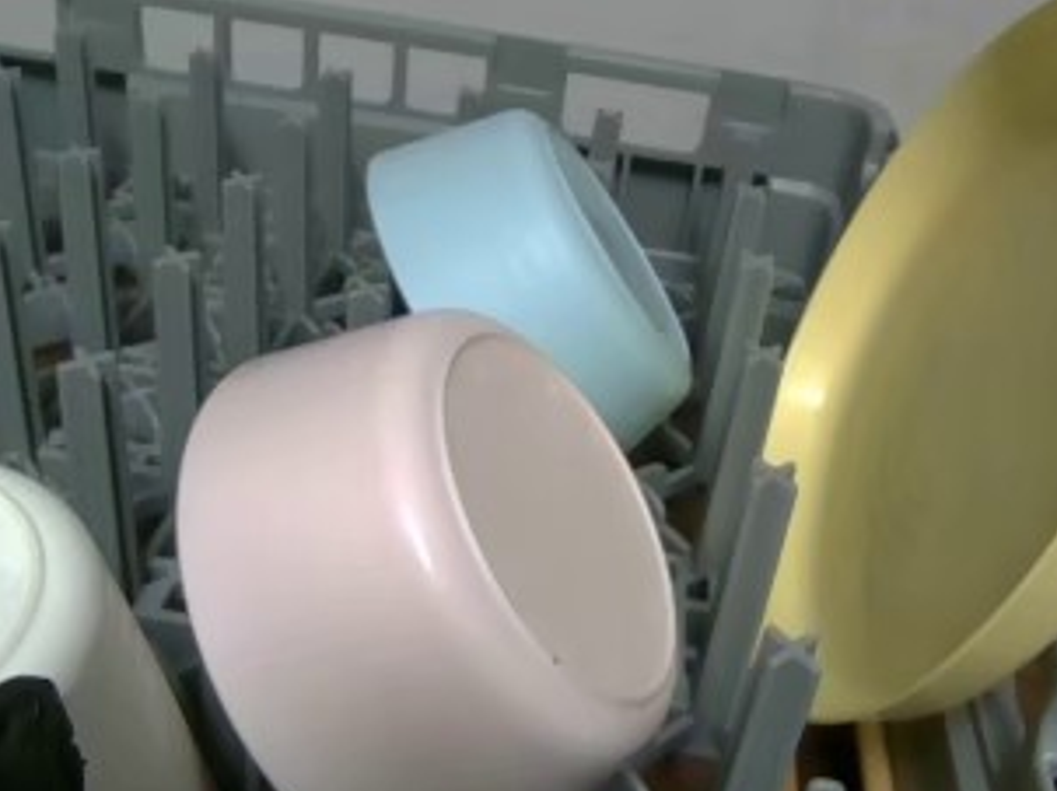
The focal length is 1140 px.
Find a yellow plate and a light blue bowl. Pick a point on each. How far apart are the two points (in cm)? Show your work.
Yellow plate: at (1016, 341), depth: about 28.1 cm
Light blue bowl: at (509, 243), depth: about 29.4 cm
Difference across the image: about 12.9 cm
Depth difference = 29.4 - 28.1 = 1.3 cm
Total distance = sqrt(difference across the image^2 + depth difference^2) = sqrt(12.9^2 + 1.3^2) = 13.0 cm
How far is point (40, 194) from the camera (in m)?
0.48
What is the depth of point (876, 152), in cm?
44.4
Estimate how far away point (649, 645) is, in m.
0.23
